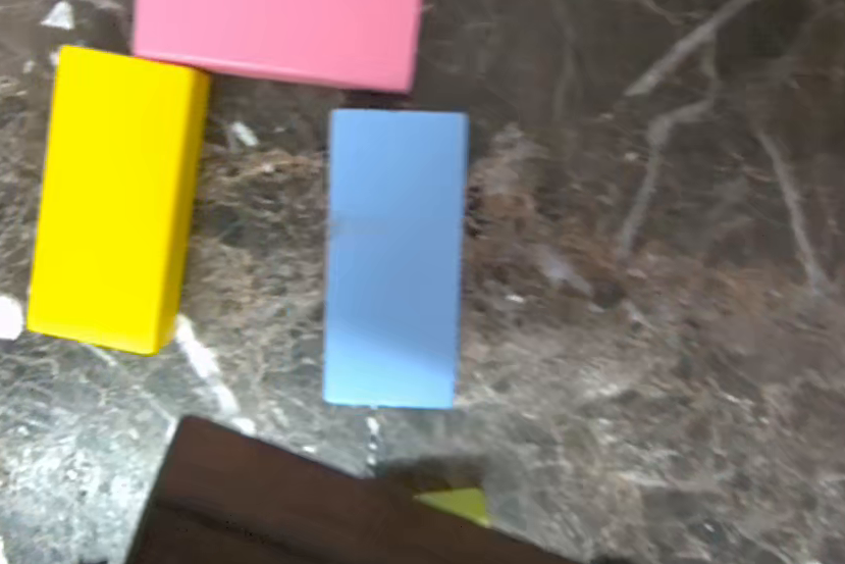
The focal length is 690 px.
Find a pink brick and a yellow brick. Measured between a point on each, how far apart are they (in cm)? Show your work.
Pink brick: at (283, 3), depth ≈ 14.4 cm
Yellow brick: at (126, 114), depth ≈ 14.8 cm
Offset in the image plane ≈ 4.0 cm
Depth offset = 14.8 - 14.4 = 0.4 cm
Straight-line distance = √(offset in the image plane² + depth offset²) = √(4.0² + 0.4²) = 4.0 cm
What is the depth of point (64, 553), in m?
0.17
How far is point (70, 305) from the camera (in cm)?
15.2
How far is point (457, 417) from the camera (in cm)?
16.5
